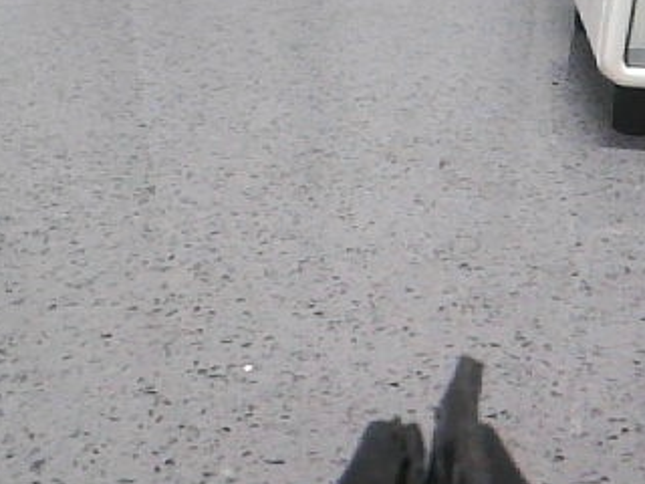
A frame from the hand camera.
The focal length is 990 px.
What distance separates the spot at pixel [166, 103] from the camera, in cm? The camera is 40.8 centimeters from the spot at pixel [166, 103].
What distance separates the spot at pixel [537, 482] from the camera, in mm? Roughly 209 millimeters from the viewpoint.
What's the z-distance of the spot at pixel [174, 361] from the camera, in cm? The depth is 25.0 centimeters.
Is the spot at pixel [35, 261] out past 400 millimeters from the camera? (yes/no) No
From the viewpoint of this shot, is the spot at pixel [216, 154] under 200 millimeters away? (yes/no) No
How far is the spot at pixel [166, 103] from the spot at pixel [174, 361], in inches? Straight line: 7.1 inches.
